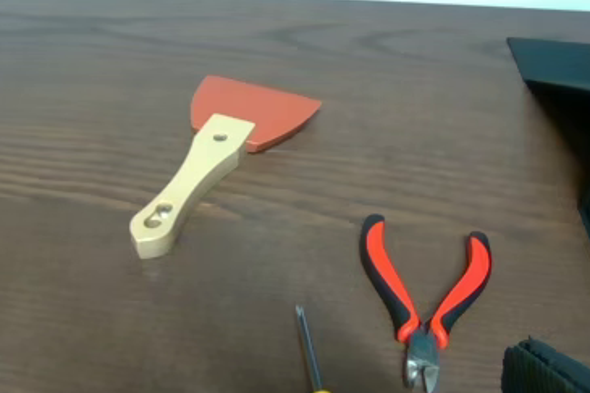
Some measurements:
In a pixel editor, which arrow, left or right, would you hold to drag a marker placed on the pliers at 427,338 over to the orange scraper at 248,115?
left
If you faced the camera, which of your ears, left or right, would be nearer to the pliers at 427,338?
left
A curtain is lowered over the photo from its top edge. Which of the orange scraper at 248,115 or the pliers at 427,338 gets covered first?
the orange scraper
Treating the image as a 2D array with row 0 at the bottom, is the pliers at 427,338 in a higher-numbered row than the orange scraper at 248,115?
no
